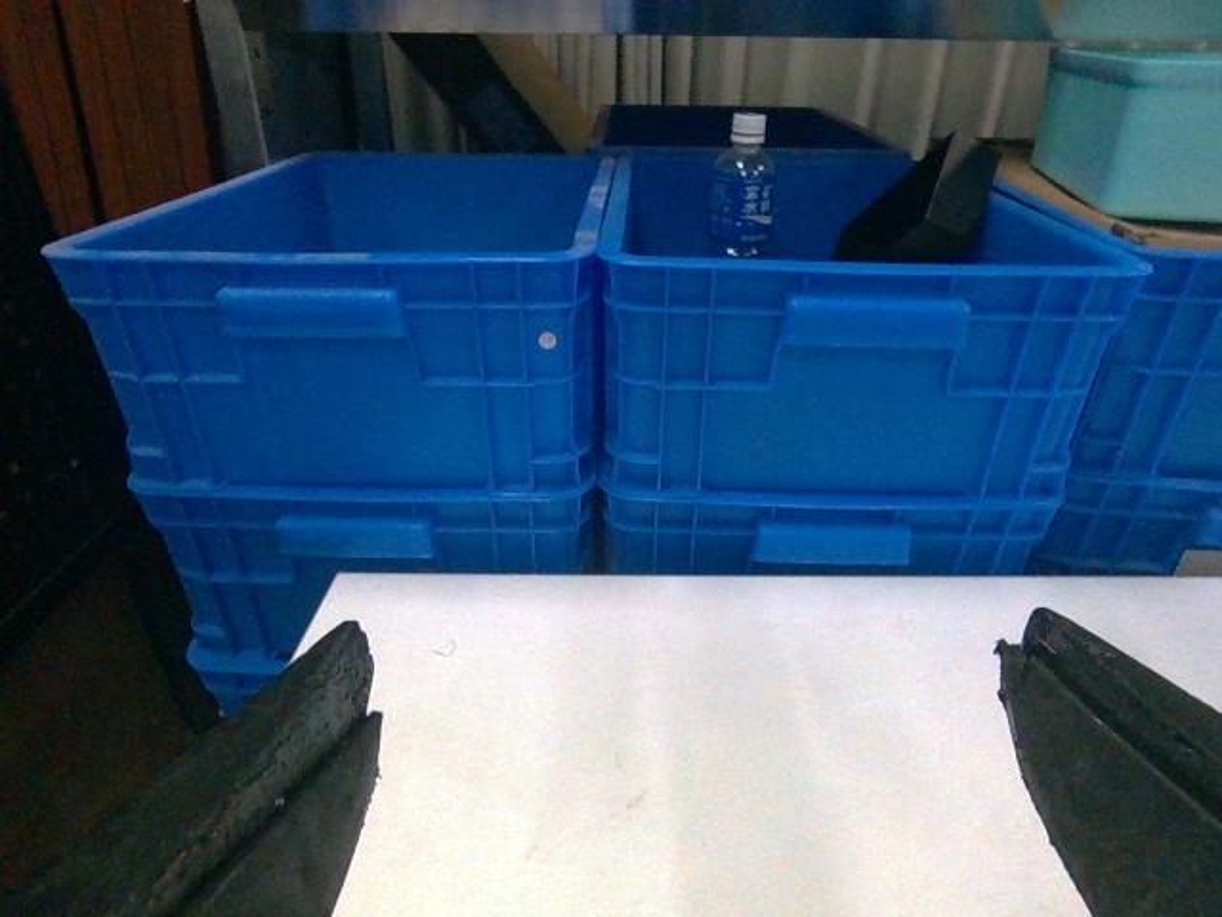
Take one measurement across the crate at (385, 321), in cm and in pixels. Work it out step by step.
Physical size ≈ 29.5 cm
Edges: (88, 321), (590, 321)
Size in pixels = 590 - 88 = 502 px
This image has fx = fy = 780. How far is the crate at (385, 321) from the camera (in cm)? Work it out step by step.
Depth = focal length · physical size / size in pixels = 780 · 29.5 / 502 = 45.8 cm
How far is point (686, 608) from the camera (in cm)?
49.0
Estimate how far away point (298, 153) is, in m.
0.795
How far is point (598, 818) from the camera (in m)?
0.359
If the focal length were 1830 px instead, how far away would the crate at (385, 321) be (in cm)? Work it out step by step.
Depth = focal length · physical size / size in pixels = 1830 · 29.5 / 502 = 107.5 cm
